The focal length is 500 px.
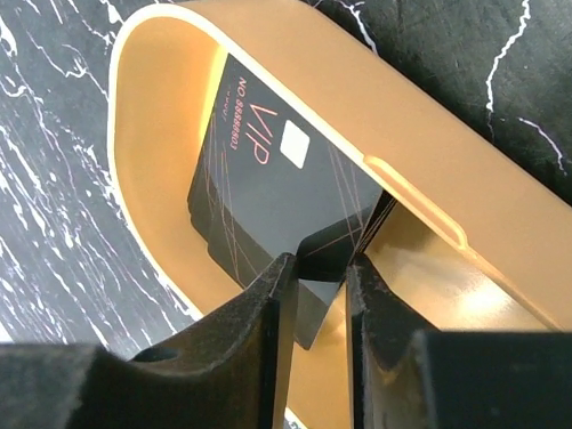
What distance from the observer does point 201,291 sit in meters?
0.180

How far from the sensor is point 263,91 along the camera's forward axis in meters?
0.136

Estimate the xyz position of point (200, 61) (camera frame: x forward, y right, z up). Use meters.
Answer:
(0.152, -0.025, 0.046)

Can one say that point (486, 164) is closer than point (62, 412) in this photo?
No

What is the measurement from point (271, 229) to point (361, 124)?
0.064 m

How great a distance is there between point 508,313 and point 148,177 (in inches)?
4.98

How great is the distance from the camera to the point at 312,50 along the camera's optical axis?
114 millimetres

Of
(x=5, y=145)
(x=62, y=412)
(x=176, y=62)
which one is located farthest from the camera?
(x=5, y=145)

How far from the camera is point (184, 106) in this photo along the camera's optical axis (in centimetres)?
16.8

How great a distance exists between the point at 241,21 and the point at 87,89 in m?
0.174

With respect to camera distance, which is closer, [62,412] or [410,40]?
[62,412]

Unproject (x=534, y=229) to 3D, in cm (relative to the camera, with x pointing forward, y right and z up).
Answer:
(9.4, 5.0, -0.3)

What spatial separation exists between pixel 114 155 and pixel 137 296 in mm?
187

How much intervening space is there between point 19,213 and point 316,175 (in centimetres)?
38.8

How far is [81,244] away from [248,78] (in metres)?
0.275

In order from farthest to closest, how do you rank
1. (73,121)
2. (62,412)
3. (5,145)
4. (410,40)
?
1. (5,145)
2. (73,121)
3. (410,40)
4. (62,412)

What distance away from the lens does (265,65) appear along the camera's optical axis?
10.5cm

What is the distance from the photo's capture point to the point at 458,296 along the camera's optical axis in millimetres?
142

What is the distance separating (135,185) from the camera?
7.06 inches

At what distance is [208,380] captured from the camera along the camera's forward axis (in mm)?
52

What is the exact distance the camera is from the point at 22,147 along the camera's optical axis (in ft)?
1.217

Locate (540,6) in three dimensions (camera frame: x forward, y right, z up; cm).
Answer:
(9.9, 5.5, 4.5)
